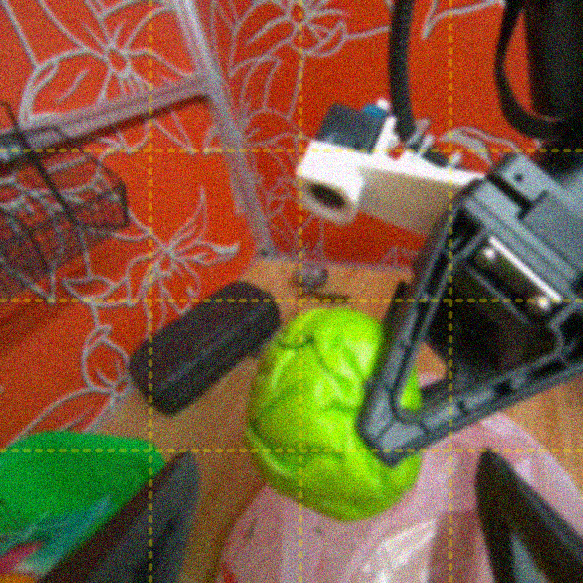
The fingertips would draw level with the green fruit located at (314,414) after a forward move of 11 mm.
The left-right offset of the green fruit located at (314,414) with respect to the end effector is 5 mm to the left.
